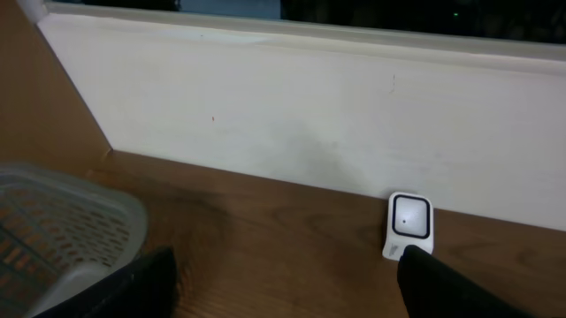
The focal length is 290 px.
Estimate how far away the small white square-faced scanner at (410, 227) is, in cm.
54.8
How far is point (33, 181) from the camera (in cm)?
39.8
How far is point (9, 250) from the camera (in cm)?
44.5
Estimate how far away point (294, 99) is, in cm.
56.4
